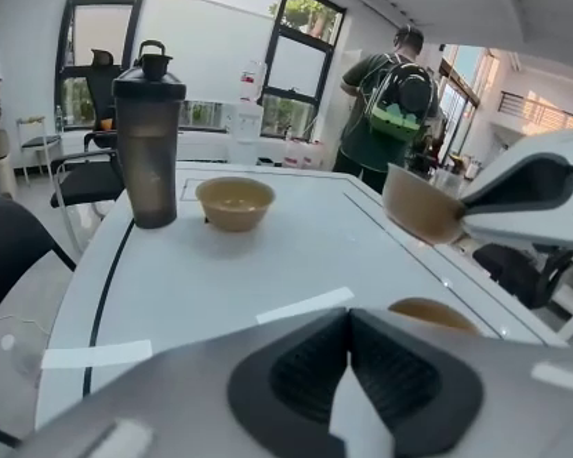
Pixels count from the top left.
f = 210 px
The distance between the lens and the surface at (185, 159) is 2.52 m.
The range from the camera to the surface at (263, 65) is 1.92 m.
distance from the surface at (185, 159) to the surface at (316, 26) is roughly 2.61 m
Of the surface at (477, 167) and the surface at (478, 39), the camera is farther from the surface at (477, 167).
